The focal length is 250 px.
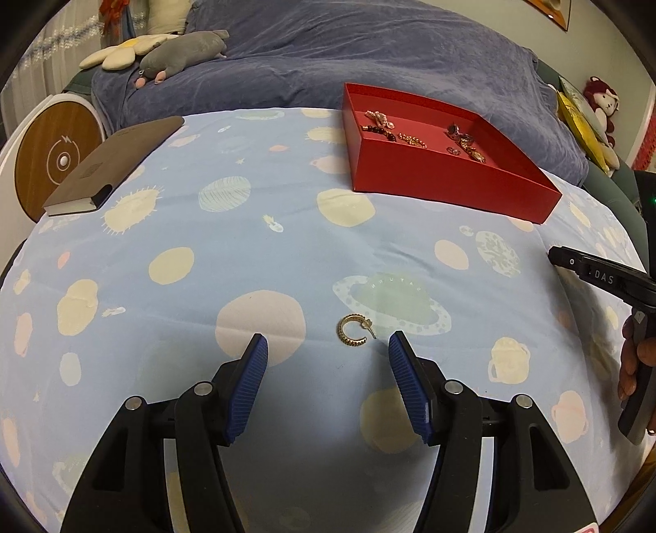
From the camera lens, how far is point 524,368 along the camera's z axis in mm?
122

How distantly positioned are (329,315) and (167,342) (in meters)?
0.09

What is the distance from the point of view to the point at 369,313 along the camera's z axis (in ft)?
0.46

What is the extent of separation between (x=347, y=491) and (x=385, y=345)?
0.08 metres

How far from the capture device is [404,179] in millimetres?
194

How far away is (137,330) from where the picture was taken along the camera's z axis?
0.382 feet

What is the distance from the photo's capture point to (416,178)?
19.2 centimetres

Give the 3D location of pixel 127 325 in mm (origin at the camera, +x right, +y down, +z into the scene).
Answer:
(-123, 30, 117)

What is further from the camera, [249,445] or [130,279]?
[130,279]

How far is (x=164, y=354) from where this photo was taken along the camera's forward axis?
0.11 meters

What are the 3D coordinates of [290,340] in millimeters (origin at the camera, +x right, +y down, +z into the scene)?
(-20, 33, 126)

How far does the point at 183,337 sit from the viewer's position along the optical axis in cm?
11.9

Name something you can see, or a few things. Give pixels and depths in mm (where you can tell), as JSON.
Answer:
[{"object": "red tray", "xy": [451, 181], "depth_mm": 191}, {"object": "brown notebook", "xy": [111, 164]}, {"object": "blue-blanketed bed", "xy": [369, 53]}]

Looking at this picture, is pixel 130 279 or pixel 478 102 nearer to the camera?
pixel 130 279

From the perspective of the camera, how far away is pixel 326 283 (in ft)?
0.49

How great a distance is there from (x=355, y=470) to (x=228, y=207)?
0.628 feet

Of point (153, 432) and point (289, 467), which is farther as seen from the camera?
point (289, 467)

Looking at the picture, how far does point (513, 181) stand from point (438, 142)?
0.16 m
